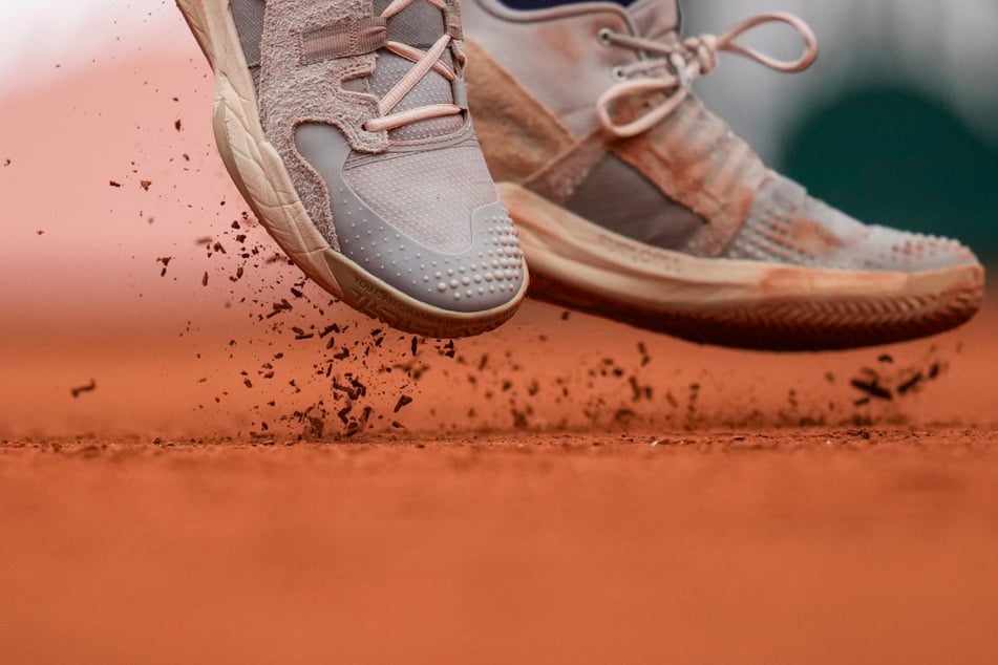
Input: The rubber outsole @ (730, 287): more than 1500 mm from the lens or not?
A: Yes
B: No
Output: B
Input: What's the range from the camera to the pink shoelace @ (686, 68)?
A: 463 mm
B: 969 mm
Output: B
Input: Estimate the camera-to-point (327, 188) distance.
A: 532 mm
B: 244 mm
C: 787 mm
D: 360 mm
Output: C
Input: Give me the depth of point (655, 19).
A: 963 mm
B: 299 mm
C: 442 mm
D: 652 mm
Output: A
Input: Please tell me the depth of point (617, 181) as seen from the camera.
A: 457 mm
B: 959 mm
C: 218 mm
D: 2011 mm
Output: B
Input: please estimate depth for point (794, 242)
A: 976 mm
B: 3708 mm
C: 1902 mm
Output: A
